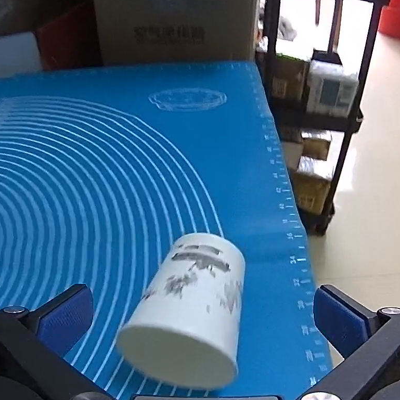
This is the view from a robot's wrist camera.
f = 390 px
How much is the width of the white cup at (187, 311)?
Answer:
5.7 cm
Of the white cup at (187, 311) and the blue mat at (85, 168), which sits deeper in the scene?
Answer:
the blue mat
